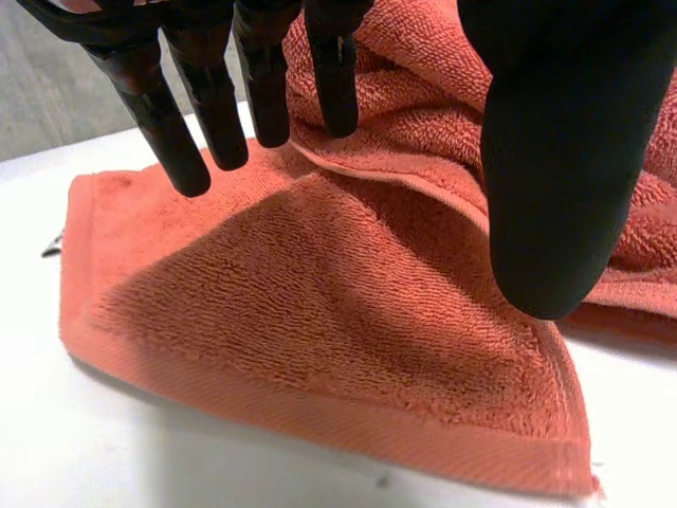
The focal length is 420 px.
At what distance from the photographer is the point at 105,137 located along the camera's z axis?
2.020 ft

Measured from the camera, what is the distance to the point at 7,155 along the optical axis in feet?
1.857

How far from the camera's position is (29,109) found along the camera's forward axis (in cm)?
56.4

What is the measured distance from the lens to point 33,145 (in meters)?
0.578

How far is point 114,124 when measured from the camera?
629mm

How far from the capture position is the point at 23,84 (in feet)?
1.810

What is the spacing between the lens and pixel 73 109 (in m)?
0.593

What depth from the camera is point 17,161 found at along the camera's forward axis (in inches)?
21.50

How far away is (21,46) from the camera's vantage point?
1.766 ft
